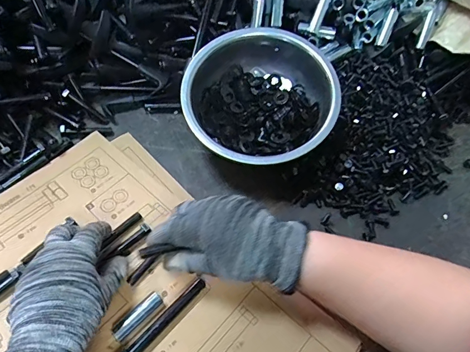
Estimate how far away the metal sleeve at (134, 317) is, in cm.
34.3
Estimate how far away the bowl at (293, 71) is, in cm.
44.5
